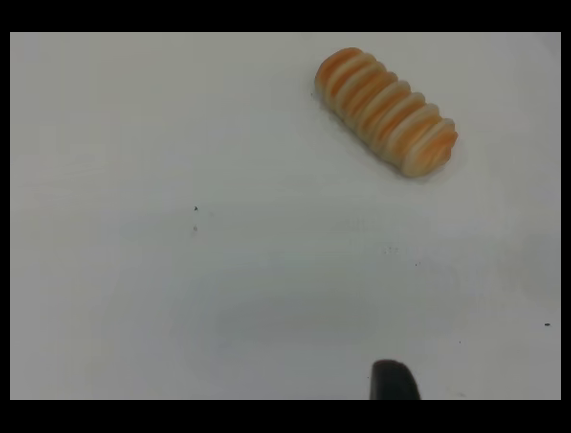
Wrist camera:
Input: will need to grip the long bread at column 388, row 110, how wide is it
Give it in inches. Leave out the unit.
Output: 2.4
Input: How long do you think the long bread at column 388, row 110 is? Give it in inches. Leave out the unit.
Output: 5.8
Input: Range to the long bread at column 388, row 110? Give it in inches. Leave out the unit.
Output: 19.7
